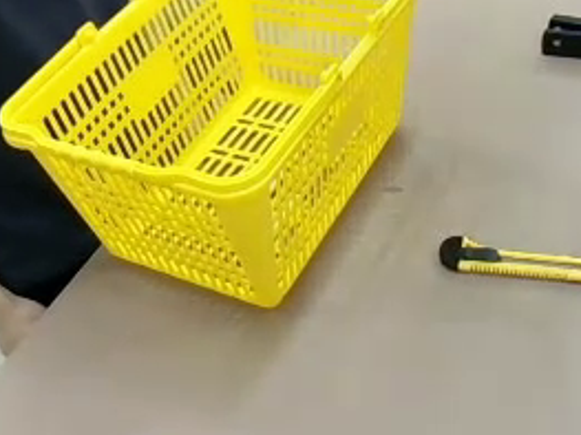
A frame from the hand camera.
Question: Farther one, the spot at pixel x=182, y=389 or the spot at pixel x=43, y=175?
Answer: The spot at pixel x=43, y=175 lies farther out.

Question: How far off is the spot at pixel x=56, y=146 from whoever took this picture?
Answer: 593 mm, roughly.

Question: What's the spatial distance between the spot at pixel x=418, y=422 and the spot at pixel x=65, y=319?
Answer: Around 341 mm.

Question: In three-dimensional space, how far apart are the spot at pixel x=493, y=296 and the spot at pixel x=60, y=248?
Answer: Approximately 510 mm.

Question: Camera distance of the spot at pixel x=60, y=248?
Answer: Its depth is about 914 mm.

